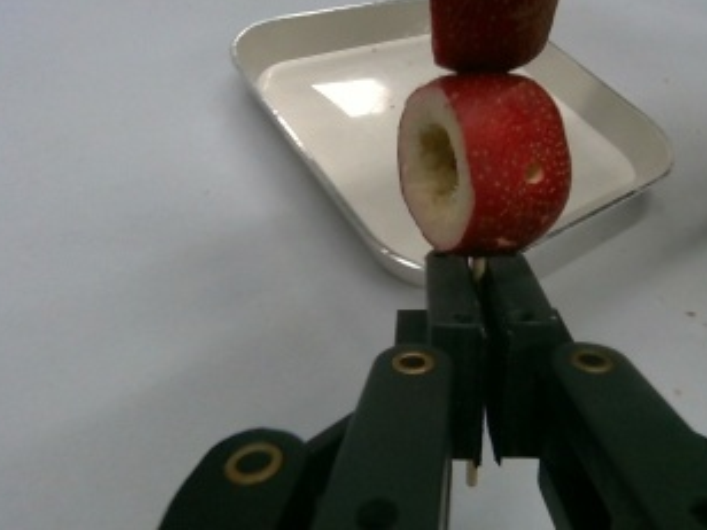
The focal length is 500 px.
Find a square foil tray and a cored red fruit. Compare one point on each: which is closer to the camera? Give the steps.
Square foil tray: at (333, 65), depth ≈ 23.0 cm
Cored red fruit: at (483, 152), depth ≈ 7.3 cm
Depths: 7.3 < 23.0
Answer: cored red fruit
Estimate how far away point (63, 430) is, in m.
0.120
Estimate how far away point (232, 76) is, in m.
0.215
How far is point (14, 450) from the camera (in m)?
0.115
